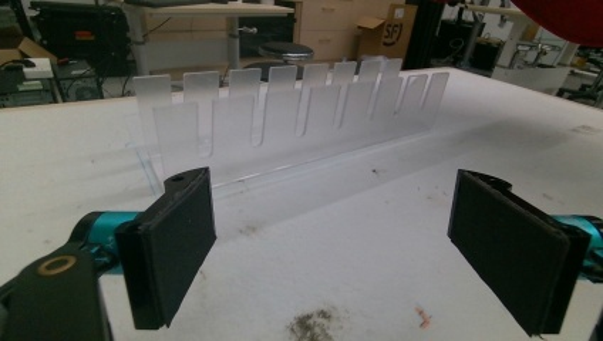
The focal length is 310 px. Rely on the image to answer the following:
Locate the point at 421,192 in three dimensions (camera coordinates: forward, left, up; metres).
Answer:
(0.256, -0.101, -0.019)

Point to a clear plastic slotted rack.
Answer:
(290,120)

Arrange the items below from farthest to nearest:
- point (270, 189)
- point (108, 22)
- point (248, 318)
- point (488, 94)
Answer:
point (108, 22) > point (488, 94) > point (270, 189) > point (248, 318)

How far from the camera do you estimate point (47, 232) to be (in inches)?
6.93

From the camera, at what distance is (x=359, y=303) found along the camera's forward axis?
0.155 m

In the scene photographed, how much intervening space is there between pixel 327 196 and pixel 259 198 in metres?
0.053

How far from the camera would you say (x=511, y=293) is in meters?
0.075

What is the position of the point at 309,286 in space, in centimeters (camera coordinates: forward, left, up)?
(16.1, -0.5, -6.1)

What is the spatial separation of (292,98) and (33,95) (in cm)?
146.8

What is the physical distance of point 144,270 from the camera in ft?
0.211

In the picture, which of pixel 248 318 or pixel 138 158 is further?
pixel 138 158

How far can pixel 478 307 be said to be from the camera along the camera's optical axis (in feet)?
0.522

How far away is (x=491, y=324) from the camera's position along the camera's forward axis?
151 mm

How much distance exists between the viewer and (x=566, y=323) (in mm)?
159

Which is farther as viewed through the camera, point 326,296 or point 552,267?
point 326,296

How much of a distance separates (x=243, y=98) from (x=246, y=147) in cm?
3.7

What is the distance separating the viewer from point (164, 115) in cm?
18.7

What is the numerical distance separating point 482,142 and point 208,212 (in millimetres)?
351
